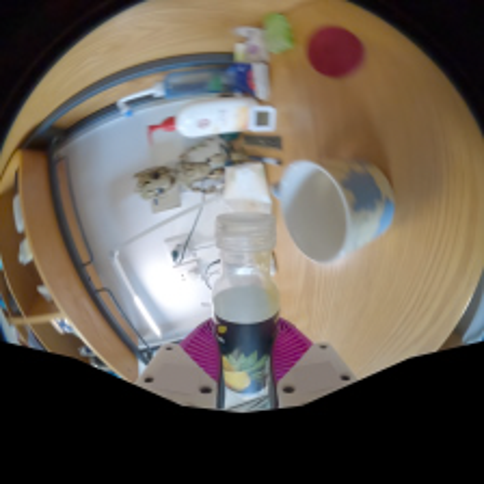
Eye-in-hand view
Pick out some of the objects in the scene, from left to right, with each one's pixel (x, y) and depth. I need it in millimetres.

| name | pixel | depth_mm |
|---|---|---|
| white bottle | [225, 115] | 266 |
| white and blue mug | [333, 208] | 163 |

